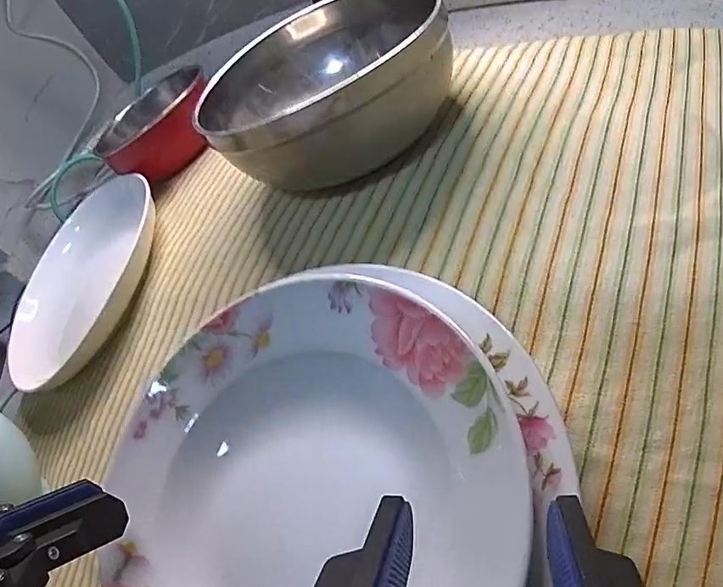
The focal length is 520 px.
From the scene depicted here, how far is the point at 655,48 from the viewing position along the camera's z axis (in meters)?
0.250

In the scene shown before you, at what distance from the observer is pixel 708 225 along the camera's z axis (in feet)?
0.581

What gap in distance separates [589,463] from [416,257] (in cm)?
11.8

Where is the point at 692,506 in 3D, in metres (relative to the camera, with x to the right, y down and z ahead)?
(0.101, 0.065, 0.128)

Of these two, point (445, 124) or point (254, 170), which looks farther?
point (445, 124)

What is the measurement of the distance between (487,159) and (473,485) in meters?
0.167

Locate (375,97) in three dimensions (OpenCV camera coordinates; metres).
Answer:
(0.003, -0.086, 0.219)

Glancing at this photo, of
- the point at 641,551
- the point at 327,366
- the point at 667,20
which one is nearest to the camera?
the point at 641,551

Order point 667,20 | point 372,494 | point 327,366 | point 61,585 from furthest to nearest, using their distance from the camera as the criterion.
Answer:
point 667,20 → point 61,585 → point 327,366 → point 372,494

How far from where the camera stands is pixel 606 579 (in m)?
0.075

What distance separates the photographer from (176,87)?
0.426 meters

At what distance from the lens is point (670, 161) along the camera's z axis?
202mm

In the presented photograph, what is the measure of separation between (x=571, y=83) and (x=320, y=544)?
26.4 cm

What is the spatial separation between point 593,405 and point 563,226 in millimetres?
80

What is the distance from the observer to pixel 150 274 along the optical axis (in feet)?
1.123

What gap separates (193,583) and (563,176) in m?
0.237

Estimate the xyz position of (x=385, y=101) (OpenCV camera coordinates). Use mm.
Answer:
(7, -86, 223)

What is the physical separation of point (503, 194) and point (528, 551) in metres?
0.163

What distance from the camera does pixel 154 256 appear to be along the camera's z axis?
354 mm

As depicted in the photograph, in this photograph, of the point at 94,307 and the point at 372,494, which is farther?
the point at 94,307

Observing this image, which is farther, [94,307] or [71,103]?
[71,103]

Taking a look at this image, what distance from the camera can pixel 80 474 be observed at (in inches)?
11.01

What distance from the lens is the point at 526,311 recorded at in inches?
7.55
